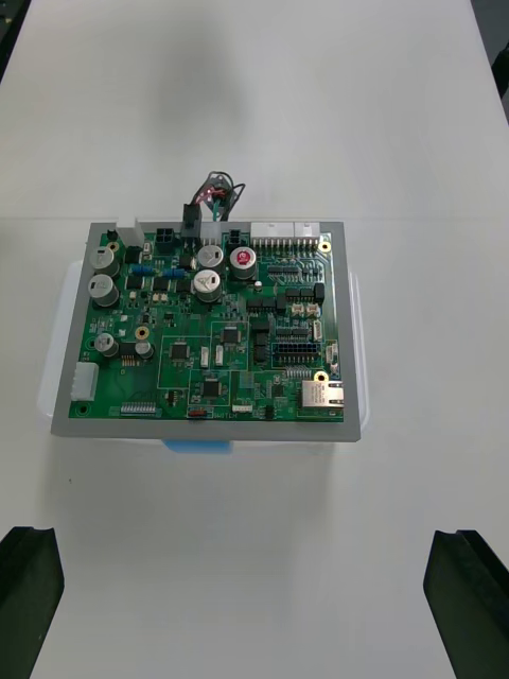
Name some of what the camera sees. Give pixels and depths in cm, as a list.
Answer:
- plug [191,219]: 29.7 cm
- board [212,317]: 28.2 cm

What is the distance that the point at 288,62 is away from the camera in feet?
1.973

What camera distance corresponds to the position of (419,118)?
0.547m

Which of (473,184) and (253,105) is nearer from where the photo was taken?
(473,184)

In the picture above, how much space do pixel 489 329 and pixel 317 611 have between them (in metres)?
0.314

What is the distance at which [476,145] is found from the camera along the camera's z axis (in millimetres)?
524

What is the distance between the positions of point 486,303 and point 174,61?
0.550 metres

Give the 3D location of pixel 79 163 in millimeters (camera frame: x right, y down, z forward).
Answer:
(-220, -230, 537)

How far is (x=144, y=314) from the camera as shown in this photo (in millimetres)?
285

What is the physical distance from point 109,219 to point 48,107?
232 millimetres

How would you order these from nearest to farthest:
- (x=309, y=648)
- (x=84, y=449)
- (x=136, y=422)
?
1. (x=136, y=422)
2. (x=309, y=648)
3. (x=84, y=449)

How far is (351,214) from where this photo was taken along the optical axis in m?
0.488

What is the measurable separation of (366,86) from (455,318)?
36.5cm

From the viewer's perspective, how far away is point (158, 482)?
0.381 m

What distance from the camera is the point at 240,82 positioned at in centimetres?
58.8

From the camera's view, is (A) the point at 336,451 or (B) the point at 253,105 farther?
(B) the point at 253,105

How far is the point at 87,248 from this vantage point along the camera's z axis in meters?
0.302

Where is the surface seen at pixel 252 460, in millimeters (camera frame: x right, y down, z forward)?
(4, 111, 386)
